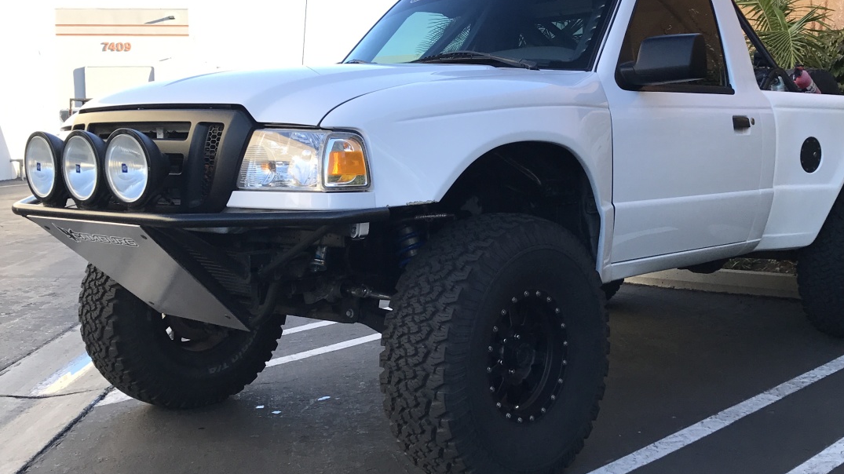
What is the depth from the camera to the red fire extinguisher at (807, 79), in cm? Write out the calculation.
Opposite edges: (796, 66), (816, 93)
Actual span across the line of sight: about 19.3 cm
Apparent span = sqrt((816 - 796)^2 + (93 - 66)^2) = 34 px
Focal length: about 910 px
Distance = focal length * actual span / apparent span = 910 * 19.3 / 34 = 516.6 cm
